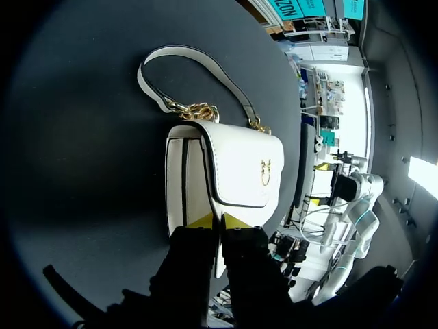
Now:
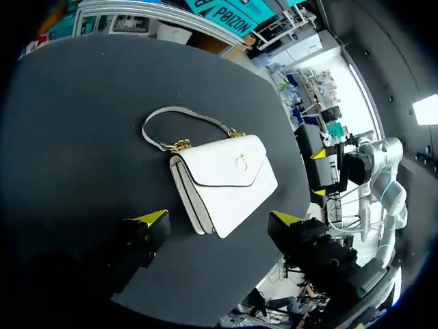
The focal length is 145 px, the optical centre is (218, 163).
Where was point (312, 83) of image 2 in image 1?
[322, 86]
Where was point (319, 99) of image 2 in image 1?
[323, 103]
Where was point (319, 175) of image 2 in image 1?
[304, 178]
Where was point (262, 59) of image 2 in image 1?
[284, 45]
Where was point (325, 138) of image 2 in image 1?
[318, 143]
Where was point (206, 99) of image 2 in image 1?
[250, 70]
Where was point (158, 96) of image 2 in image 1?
[205, 45]
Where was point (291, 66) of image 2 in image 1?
[308, 63]
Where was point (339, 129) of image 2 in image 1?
[332, 139]
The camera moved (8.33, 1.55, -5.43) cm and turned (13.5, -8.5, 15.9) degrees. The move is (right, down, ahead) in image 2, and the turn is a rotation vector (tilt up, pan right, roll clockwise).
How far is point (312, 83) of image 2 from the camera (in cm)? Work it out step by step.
Match in image 1: (322, 86)
Lens distortion: too large to triangulate
Depth ≈ 341.2 cm
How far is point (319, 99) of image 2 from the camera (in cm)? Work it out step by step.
Match in image 1: (323, 103)
Lens distortion: too large to triangulate
Depth ≈ 339.2 cm
